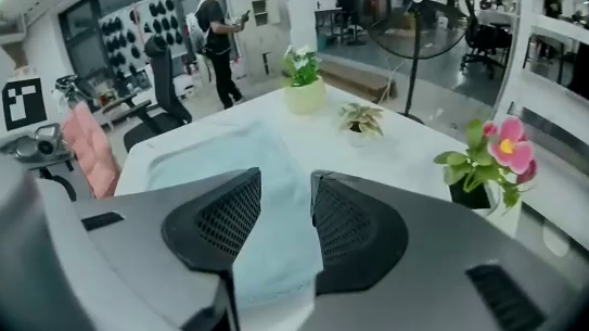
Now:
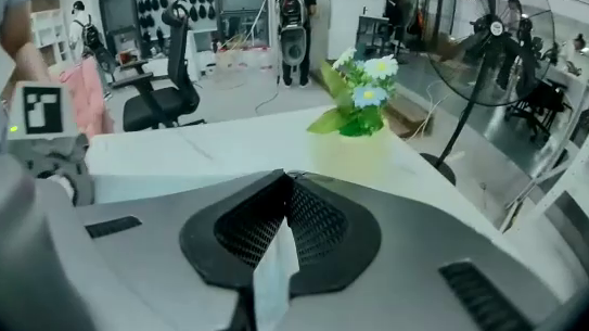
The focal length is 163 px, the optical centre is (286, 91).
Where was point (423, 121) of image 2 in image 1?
[386, 87]
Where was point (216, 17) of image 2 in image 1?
[184, 41]
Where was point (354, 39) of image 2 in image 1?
[314, 33]
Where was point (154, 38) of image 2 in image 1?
[128, 74]
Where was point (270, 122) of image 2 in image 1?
[259, 98]
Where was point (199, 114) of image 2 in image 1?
hidden
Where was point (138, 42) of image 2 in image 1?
[111, 83]
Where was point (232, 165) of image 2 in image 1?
[244, 121]
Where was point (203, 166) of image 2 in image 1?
[228, 126]
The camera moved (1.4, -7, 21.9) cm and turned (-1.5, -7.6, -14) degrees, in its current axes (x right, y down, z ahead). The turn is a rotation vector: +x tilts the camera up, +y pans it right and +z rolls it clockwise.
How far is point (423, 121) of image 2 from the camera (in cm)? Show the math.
Same point in image 1: (386, 87)
Lens distortion: too large to triangulate
Estimated depth: about 123.9 cm
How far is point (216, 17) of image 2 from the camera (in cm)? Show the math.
Same point in image 1: (184, 41)
Lens distortion: too large to triangulate
Estimated depth: about 277.1 cm
